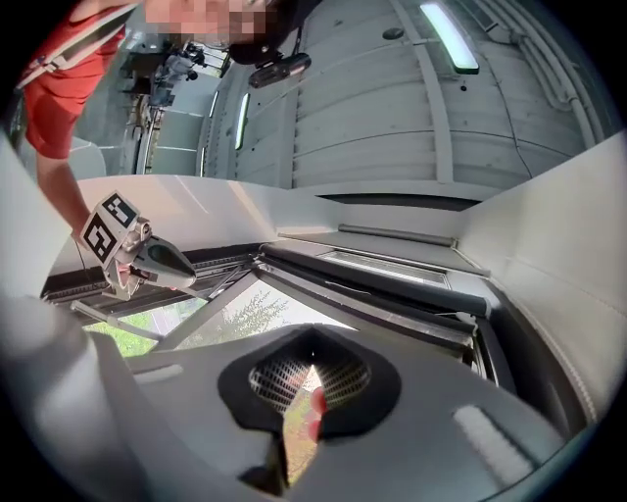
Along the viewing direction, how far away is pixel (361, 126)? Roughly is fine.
116 centimetres
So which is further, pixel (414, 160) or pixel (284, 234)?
pixel (414, 160)
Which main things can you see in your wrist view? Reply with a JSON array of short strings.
["person", "hand-held device with black-and-white markers", "ceiling lights", "window", "pale panels", "gripper"]
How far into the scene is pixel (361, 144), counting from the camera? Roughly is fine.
120 centimetres
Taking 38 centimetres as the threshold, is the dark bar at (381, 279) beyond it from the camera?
no
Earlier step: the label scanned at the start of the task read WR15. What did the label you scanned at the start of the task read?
The label read WR15.
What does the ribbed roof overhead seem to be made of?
Metal sheeting
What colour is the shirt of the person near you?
Red
